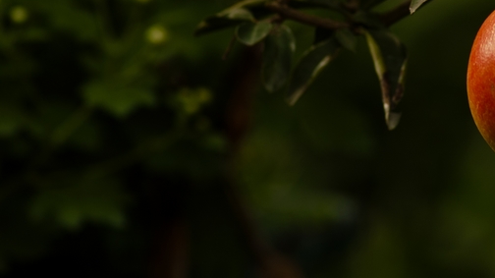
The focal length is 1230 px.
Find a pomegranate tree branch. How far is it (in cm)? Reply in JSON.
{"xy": [305, 17], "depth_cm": 55.0}
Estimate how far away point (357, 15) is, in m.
0.55
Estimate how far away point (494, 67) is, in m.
0.43
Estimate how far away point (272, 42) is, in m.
0.55
